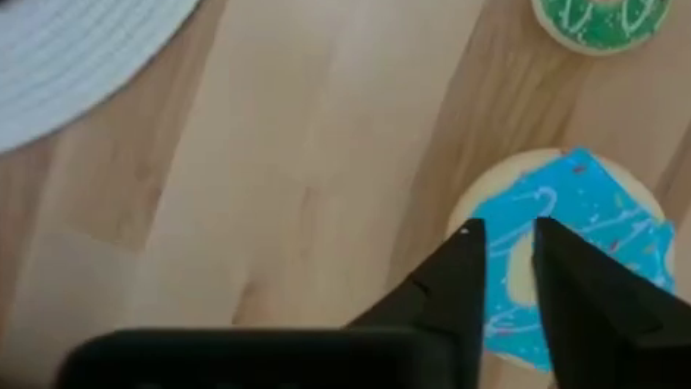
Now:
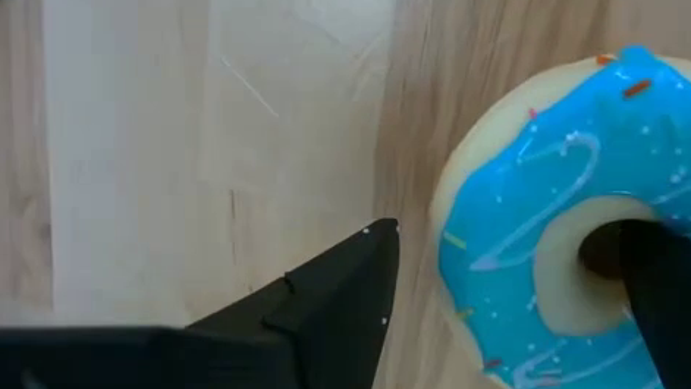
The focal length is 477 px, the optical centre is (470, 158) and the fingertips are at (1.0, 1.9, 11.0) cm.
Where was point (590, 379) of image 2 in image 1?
[528, 333]
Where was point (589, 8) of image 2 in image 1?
[557, 118]
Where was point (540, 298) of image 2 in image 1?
[508, 279]
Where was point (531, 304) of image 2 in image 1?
[503, 281]
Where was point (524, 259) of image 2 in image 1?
[504, 253]
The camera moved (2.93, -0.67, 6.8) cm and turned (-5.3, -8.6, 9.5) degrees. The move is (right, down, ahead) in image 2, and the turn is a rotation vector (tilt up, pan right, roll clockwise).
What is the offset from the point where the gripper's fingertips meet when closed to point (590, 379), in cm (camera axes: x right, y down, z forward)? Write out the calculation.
Match in image 1: (528, 333)
Lens distortion: small
Corrected for the turn = (528, 333) rotated by (5.3, 8.6, -9.5) degrees = (625, 272)
Disparity in y = 272 - 379 = -107 px
Pixels from centre = 272 - 158 = 114 px
Depth = (focal length * move down - pixels from centre * move ahead) / disparity = (477 * (-0.67) - 114 * 6.8) / (-107) = (-319.59 - 775.2) / (-107) = -1094.79 / (-107) = 10.2 cm
Right of the camera = (x - centre x) * depth / focal length = (590 - 470) * 10.2 / 477 = 2.6 cm
Down from the camera = (y - centre y) * depth / focal length = (379 - 158) * 10.2 / 477 = 4.7 cm
Offset = (right, down, depth) - fingertips = (2.6, 4.7, 10.2) - (1.0, 1.9, 11.0) = (1.6, 2.8, -0.8) cm
Between the fingers? no
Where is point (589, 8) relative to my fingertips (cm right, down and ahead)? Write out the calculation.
Match in image 1: (557, 118)
Lens distortion: small
Corrected for the turn = (557, 118) rotated by (5.3, 8.6, -9.5) degrees = (623, 50)
Disparity in y = 50 - 8 = 42 px
Pixels from centre = 50 - 158 = -108 px
Depth = (focal length * move down - pixels from centre * move ahead) / disparity = (477 * (-0.67) - (-108) * 6.8) / 42 = (-319.59 - (-734.4)) / 42 = 414.81 / 42 = 9.9 cm
Right of the camera = (x - centre x) * depth / focal length = (589 - 470) * 9.9 / 477 = 2.5 cm
Down from the camera = (y - centre y) * depth / focal length = (8 - 158) * 9.9 / 477 = -3.1 cm
Offset = (right, down, depth) - fingertips = (2.5, -3.1, 9.9) - (1.0, 1.9, 11.0) = (1.5, -5.0, -1.1) cm
Between the fingers? no
